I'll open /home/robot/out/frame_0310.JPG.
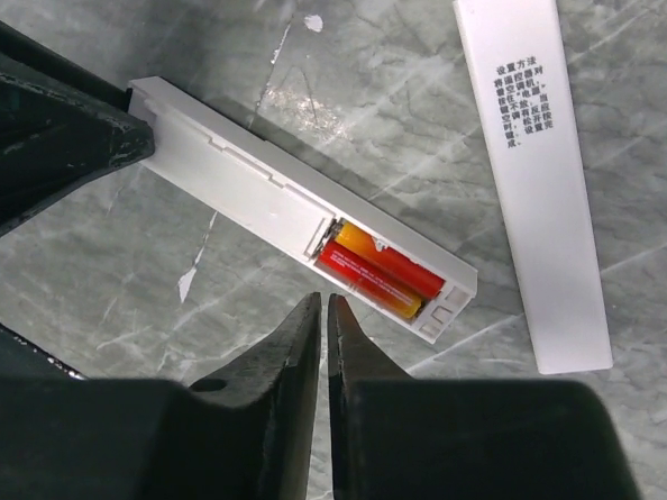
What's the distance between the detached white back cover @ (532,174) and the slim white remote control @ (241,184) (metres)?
0.105 metres.
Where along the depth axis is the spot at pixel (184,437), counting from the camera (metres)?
0.038 metres.
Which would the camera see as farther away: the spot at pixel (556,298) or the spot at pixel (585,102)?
The spot at pixel (556,298).
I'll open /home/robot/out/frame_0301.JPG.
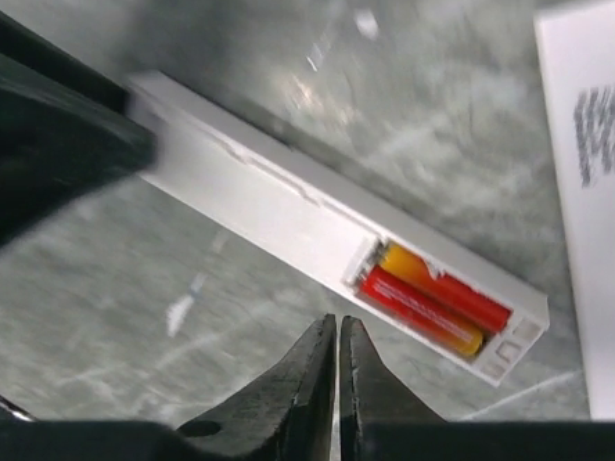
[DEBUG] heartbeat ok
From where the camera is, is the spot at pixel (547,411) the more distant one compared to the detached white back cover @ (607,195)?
Yes.
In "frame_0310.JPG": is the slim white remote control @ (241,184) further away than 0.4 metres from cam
No.
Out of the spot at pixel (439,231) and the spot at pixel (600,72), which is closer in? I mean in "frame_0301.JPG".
The spot at pixel (600,72).
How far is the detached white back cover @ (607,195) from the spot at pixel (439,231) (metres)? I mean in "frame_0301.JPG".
0.054 metres.
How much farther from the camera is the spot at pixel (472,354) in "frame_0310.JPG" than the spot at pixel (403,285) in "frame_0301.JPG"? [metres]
0.029 metres.
